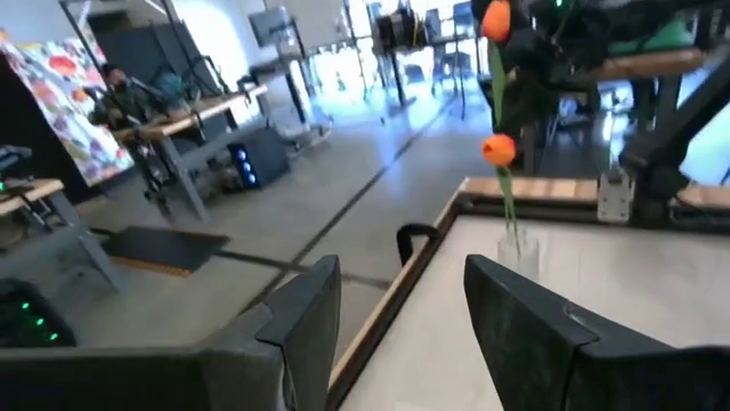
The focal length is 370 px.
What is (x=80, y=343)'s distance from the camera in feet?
7.075

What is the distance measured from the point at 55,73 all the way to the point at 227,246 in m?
2.879

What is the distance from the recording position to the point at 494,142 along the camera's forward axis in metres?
0.429

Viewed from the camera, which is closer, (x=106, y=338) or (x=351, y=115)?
(x=106, y=338)

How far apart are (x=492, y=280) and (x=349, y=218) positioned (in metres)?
2.642

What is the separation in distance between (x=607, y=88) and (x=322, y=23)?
3.280 meters

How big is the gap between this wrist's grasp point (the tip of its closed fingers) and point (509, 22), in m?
0.475

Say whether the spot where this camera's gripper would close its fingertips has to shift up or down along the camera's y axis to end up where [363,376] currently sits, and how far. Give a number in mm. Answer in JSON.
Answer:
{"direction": "down", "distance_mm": 228}

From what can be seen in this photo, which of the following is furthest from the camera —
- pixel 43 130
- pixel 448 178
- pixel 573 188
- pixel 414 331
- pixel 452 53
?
pixel 452 53

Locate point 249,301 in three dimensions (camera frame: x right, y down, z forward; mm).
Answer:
(-693, 537, 2137)

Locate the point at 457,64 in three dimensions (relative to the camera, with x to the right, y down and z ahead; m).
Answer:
(1.102, -1.789, 4.562)

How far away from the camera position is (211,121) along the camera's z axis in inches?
136.05

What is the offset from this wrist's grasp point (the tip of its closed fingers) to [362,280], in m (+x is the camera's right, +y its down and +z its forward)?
(-0.048, 0.382, 1.982)

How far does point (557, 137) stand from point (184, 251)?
3059 millimetres

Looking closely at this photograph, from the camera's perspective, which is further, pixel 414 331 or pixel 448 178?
pixel 448 178

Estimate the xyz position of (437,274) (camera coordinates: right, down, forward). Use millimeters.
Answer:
(129, 124, 700)

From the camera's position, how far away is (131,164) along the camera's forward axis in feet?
14.611

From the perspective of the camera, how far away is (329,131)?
4.551 meters

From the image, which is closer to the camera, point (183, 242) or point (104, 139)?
point (183, 242)

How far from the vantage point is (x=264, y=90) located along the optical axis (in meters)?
3.630

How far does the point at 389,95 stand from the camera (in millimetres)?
5281

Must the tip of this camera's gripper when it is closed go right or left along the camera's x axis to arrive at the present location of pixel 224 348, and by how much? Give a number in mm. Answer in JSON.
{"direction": "left", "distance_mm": 33}

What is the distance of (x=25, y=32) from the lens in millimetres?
3611

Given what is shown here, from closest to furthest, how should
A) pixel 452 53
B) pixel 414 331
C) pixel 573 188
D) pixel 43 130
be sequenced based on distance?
pixel 414 331 < pixel 573 188 < pixel 43 130 < pixel 452 53

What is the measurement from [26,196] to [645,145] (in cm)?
274.7

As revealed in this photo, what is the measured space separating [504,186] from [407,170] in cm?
275.2

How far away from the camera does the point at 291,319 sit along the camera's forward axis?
68 mm
